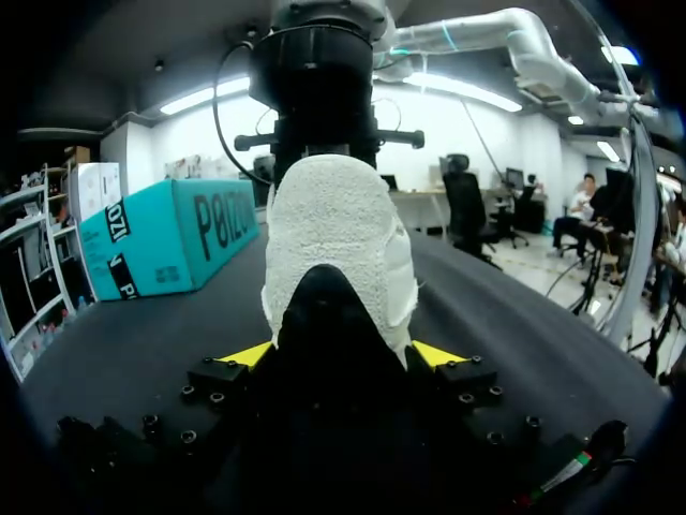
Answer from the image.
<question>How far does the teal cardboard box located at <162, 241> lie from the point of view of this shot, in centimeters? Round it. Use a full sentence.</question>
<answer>From where the picture was taken, the teal cardboard box located at <162, 241> is about 23 centimeters away.</answer>
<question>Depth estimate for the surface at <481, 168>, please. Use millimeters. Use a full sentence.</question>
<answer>The z-distance from the camera to the surface at <481, 168> is 3140 millimeters.</answer>
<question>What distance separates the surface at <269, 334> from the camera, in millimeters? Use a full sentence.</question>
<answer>In this image, the depth of the surface at <269, 334> is roughly 173 millimeters.</answer>
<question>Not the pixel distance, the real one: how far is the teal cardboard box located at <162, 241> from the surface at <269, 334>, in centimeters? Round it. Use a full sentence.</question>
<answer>Between the teal cardboard box located at <162, 241> and the surface at <269, 334>, the distance is 21 centimeters.</answer>
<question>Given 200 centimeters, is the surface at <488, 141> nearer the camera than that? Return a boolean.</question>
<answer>false</answer>
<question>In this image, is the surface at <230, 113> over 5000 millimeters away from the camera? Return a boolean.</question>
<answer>false</answer>
